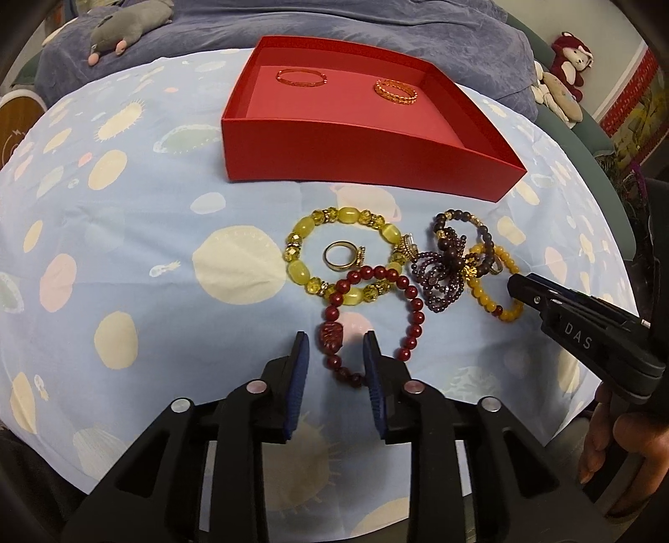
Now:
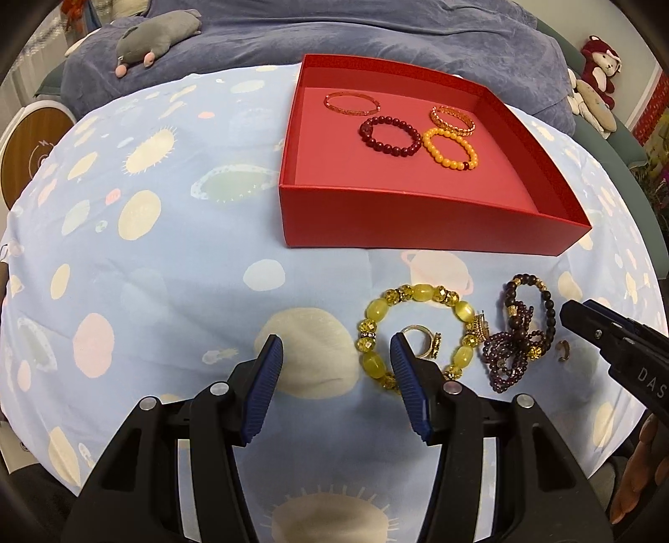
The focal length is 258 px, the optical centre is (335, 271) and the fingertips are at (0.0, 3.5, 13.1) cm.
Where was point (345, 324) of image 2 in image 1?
[274, 239]
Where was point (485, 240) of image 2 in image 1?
[415, 176]
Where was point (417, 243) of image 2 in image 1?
[347, 177]
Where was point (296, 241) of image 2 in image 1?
[237, 174]
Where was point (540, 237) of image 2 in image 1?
[472, 178]
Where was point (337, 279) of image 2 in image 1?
[270, 204]
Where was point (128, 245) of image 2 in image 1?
[95, 193]
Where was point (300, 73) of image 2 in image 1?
[255, 50]
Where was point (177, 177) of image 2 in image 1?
[142, 138]
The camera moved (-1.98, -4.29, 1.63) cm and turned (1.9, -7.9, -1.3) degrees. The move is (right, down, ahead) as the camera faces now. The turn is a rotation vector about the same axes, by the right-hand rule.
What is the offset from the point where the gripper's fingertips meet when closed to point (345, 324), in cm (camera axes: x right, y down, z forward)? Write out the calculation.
Same point in image 1: (274, 239)
Lens distortion: small
Without the rotation = (274, 239) rotated by (-1.9, 7.9, 1.3) degrees = (311, 247)
Disparity in y = 247 - 324 = -77 px
Pixels from centre = 247 - 271 = -24 px
Depth = (focal length × move down - pixels from centre × move ahead) / disparity = (258 × (-4.29) - (-24) × 1.63) / (-77) = (-1106.82 - (-39.12)) / (-77) = -1067.7 / (-77) = 13.9 cm
Right of the camera = (x - centre x) × depth / focal length = (345 - 335) × 13.9 / 258 = 0.5 cm
Down from the camera = (y - centre y) × depth / focal length = (324 - 271) × 13.9 / 258 = 2.9 cm
Offset = (right, down, depth) - fingertips = (0.5, 2.9, 13.9) - (0.0, 3.5, 13.1) = (0.5, -0.6, 0.8) cm
Between the fingers? maybe
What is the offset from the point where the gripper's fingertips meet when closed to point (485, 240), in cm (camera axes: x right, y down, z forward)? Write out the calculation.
Same point in image 1: (415, 176)
Lens distortion: too large to triangulate
Estimated depth ≈ 14.9 cm
Right of the camera ≈ 9.9 cm
Down from the camera ≈ -2.1 cm
Offset = (right, down, depth) - fingertips = (9.9, -2.1, 14.9) - (0.0, 3.5, 13.1) = (9.9, -5.6, 1.8) cm
Between the fingers? no
